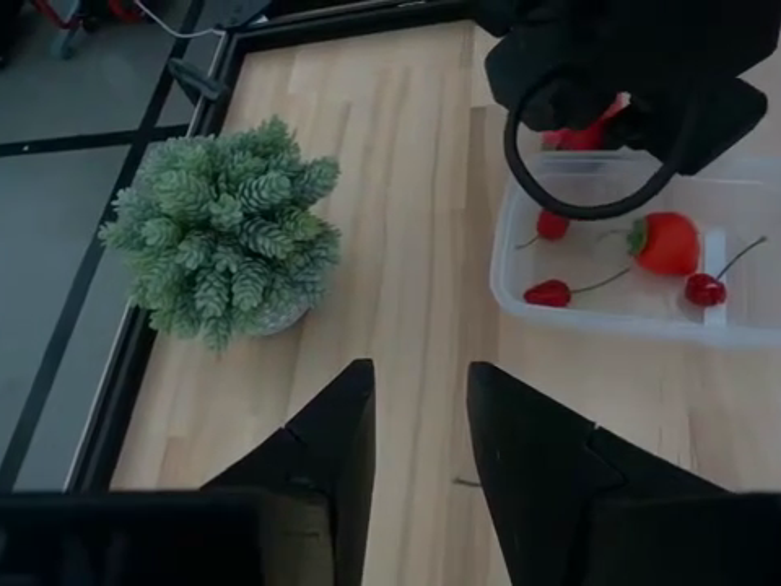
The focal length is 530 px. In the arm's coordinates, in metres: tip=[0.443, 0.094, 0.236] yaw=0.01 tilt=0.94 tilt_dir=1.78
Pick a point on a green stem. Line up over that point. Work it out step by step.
Green stem: at (762, 238)
Spot straight below the gripper: (501, 544)
Offset right in the image: about 0.192 m
Offset up in the image: about 0.175 m
Image right, in the arm's axes = (cos(yaw), sin(yaw)) = (cos(0.01), sin(0.01)) = (1.000, 0.010)
Image up, in the arm's axes = (-sin(yaw), cos(yaw)) = (-0.010, 1.000)
Move = offset right * image right + offset up * image up = 0.192 * (1.000, 0.010) + 0.175 * (-0.010, 1.000) = (0.190, 0.177) m
New position = tip + move = (0.443, 0.094) + (0.190, 0.177) = (0.633, 0.271) m
Length of the move = sqrt(0.190^2 + 0.177^2) = 0.260 m
Lined up before moving (within 0.02 m)? 0.260 >= 0.02, so no
